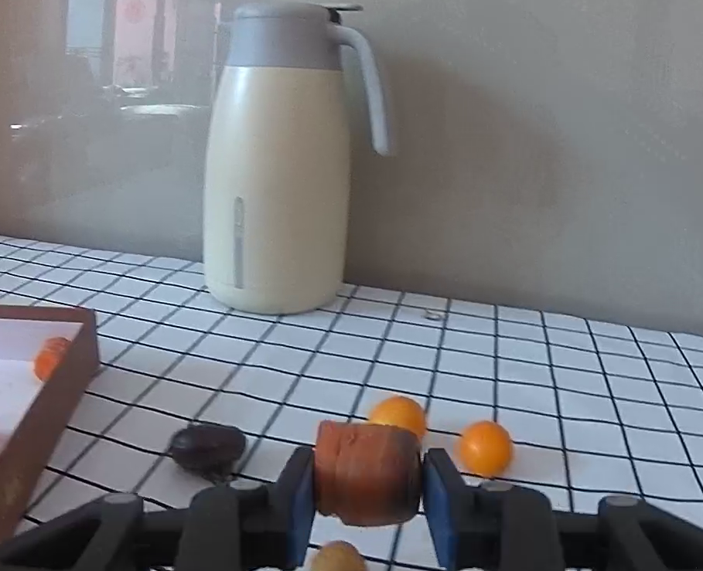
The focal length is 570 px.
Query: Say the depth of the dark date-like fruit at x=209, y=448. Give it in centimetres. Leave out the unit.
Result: 29.2
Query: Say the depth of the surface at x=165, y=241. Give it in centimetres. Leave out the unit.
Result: 66.0
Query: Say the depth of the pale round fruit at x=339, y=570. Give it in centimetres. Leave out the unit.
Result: 22.1
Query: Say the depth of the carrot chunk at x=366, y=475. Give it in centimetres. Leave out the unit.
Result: 12.7
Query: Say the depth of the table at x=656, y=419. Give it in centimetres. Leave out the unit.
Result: 37.9
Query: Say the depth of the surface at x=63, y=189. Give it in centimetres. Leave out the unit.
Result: 67.5
